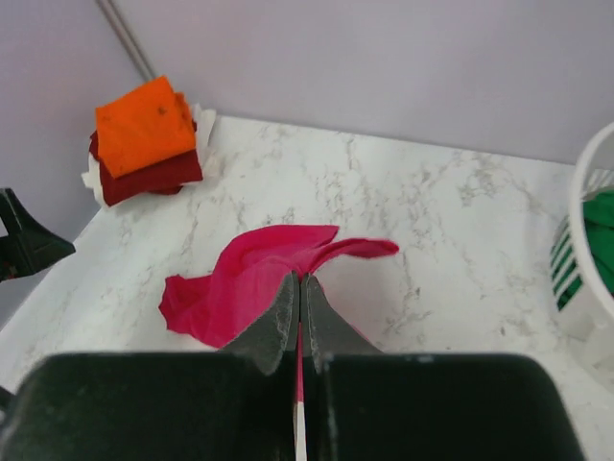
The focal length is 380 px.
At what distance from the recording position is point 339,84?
0.725 metres

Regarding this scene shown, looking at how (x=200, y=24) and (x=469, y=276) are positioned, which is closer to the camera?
(x=469, y=276)

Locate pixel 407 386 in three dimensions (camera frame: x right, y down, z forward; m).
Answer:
(0.009, 0.013, 0.032)

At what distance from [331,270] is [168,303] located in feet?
0.926

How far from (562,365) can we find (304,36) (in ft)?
2.135

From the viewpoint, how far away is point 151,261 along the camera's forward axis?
0.718 meters

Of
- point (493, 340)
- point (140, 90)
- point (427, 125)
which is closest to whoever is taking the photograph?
point (493, 340)

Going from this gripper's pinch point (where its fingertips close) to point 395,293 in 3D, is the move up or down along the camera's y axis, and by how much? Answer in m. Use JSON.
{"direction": "down", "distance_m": 0.076}

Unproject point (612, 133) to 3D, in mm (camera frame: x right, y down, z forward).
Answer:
(403, -128, 487)

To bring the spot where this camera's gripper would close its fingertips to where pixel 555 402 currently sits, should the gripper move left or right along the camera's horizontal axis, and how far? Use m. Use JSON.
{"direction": "right", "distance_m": 0.023}

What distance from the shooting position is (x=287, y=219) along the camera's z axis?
711 mm

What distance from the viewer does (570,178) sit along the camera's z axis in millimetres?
643

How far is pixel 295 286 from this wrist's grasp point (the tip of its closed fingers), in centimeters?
2.1

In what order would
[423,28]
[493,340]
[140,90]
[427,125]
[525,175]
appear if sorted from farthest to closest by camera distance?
[140,90] → [427,125] → [525,175] → [423,28] → [493,340]

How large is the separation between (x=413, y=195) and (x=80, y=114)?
0.716 metres

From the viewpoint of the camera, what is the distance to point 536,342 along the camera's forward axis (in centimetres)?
51.0

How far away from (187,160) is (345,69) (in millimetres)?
351

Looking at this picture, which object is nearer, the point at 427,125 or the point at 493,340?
the point at 493,340

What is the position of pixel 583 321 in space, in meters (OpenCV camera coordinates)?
(0.336, 0.108, 0.447)

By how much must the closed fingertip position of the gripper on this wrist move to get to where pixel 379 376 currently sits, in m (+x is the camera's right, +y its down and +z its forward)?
(0.008, -0.008, -0.116)

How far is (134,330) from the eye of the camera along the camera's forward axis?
0.642m

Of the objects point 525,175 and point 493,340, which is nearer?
point 493,340

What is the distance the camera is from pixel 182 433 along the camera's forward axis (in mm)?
30

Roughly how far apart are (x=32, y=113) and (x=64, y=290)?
0.345 meters

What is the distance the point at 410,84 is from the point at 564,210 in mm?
334

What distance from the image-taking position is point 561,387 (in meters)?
0.475

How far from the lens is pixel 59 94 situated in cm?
75.1
